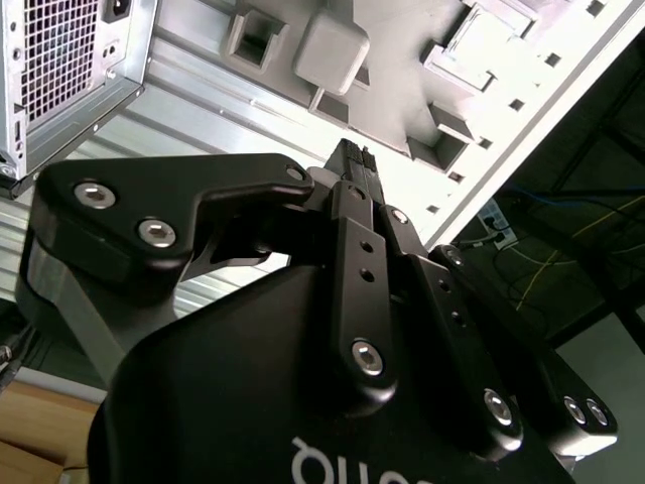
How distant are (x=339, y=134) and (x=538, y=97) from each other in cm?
16.9

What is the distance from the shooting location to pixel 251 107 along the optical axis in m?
0.346

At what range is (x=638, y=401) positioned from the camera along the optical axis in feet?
4.565

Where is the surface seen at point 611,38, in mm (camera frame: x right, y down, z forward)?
(220, -153, 299)

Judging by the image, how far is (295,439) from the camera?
60 millimetres

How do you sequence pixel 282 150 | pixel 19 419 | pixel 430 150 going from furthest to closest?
1. pixel 19 419
2. pixel 282 150
3. pixel 430 150

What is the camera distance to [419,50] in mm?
305

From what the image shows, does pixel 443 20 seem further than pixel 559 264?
No

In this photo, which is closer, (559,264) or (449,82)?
(449,82)

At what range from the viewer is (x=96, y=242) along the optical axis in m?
0.070

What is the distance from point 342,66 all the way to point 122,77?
0.221 meters

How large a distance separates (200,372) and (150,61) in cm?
33.5

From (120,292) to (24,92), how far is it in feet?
0.651

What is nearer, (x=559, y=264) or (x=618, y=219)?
(x=618, y=219)

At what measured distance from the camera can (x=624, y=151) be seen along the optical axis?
1.195 m

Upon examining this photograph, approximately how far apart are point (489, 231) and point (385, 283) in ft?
4.724

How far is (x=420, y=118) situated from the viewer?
0.339 meters

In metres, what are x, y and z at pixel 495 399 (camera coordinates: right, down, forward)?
(0.034, 0.031, 0.077)

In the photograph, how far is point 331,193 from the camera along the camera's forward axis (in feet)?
0.423

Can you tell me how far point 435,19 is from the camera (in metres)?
0.291

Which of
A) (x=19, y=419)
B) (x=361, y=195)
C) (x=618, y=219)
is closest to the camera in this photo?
(x=361, y=195)

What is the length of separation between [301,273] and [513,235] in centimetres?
148.4

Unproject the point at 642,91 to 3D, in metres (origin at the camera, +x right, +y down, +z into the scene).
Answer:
(0.883, -0.409, 1.083)
